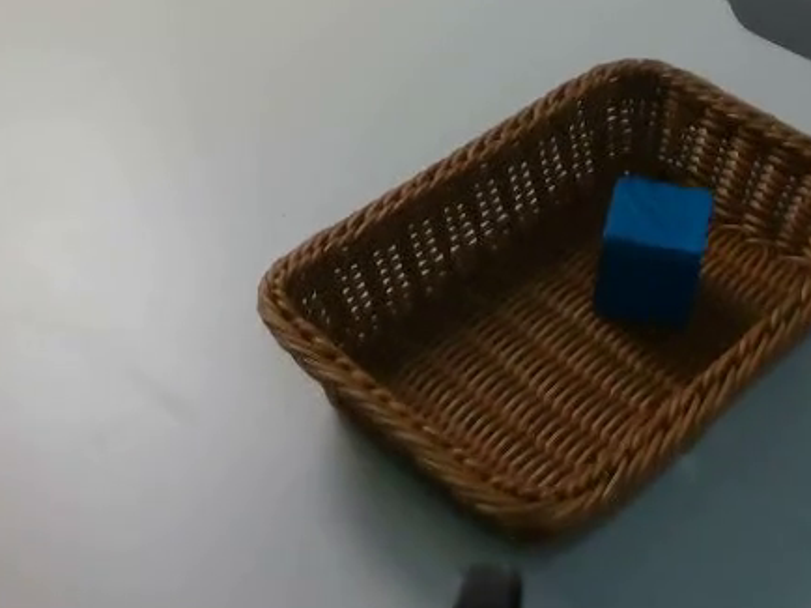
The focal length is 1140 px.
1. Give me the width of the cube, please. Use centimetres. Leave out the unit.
4.7
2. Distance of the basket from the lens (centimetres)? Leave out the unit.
56.5
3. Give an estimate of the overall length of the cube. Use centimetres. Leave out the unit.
7.0
